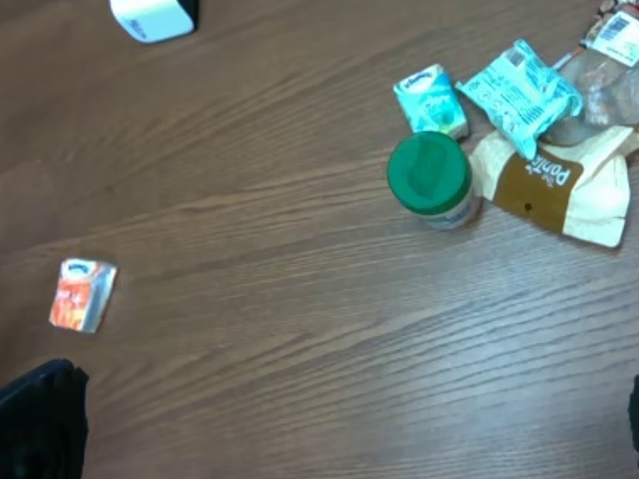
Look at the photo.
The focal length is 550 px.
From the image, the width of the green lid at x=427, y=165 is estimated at 0.062 m.
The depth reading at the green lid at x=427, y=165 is 0.436 m.
